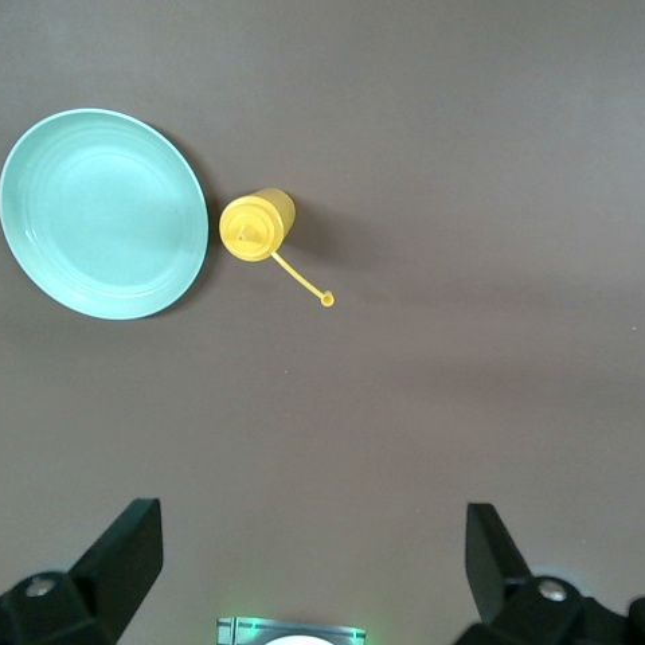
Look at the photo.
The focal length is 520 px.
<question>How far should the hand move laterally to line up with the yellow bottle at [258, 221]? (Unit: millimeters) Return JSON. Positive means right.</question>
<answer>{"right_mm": -55}</answer>
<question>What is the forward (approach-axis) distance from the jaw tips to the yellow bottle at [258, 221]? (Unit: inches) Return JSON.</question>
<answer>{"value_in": 8.9}</answer>
